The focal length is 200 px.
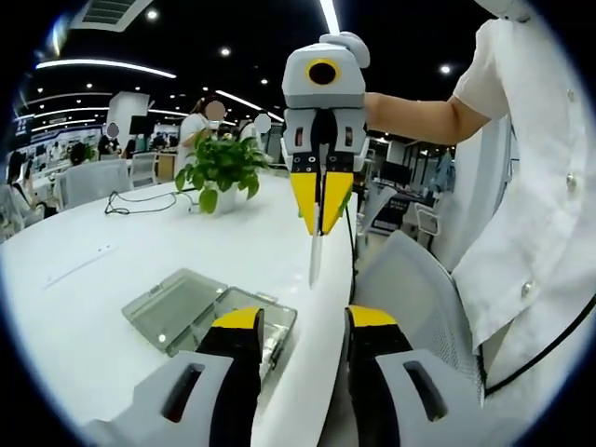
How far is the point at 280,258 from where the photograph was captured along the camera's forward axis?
484 mm

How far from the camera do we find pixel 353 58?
11.8 centimetres

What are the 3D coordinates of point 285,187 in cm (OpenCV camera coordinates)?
(-12.3, -25.7, 142.1)

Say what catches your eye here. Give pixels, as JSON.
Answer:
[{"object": "thin clear divider", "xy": [316, 260]}]

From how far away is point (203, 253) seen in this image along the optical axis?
0.43 metres

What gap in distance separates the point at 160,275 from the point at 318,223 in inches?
14.50

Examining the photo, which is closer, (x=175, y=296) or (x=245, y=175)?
(x=175, y=296)

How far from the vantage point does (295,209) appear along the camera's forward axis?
930mm

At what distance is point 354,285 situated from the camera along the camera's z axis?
42.2cm

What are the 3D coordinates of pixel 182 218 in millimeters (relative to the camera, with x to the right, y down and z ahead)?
(-417, -15, 596)

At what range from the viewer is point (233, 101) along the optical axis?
14.316 feet

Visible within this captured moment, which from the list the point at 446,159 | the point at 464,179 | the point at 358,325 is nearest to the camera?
the point at 358,325

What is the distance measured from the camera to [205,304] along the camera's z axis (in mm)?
257

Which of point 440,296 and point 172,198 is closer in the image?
point 440,296

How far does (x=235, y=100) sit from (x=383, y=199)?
4921 millimetres

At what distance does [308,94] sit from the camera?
0.15 metres

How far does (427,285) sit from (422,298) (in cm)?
2.2

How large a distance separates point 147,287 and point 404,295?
453 millimetres
